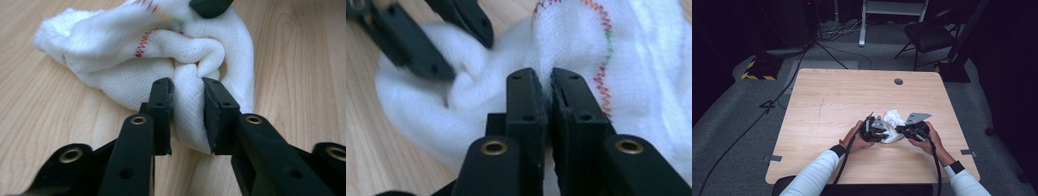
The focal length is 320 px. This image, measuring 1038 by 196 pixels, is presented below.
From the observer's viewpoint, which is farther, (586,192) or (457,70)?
(457,70)

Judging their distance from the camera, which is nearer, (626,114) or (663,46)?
(626,114)

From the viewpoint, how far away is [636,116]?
11.8 cm

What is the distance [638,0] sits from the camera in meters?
0.158

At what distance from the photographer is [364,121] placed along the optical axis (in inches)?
6.02

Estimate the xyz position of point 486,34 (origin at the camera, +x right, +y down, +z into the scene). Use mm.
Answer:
(-14, -27, 137)

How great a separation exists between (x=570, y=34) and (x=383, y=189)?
0.340ft

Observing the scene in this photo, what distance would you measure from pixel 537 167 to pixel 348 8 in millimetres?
87

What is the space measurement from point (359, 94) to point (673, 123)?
143 mm

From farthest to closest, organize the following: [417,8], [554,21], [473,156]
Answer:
[417,8] > [554,21] > [473,156]

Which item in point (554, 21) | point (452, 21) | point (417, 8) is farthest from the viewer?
point (417, 8)

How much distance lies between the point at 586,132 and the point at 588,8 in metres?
0.058

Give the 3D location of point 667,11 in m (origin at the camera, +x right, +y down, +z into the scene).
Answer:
(0.074, -0.043, 0.155)

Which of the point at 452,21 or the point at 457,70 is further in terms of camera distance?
the point at 452,21

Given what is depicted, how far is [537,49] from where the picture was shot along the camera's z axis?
10.9 centimetres

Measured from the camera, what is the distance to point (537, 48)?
0.359 ft

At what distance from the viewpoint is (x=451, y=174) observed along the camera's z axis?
147 mm

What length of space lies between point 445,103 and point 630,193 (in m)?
0.076

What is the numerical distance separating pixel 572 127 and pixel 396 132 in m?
0.105

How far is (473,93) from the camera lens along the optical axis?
0.371 ft

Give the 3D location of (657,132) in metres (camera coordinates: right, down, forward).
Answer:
(0.050, 0.012, 0.117)

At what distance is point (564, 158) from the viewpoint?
79 millimetres

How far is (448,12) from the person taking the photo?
14.0cm
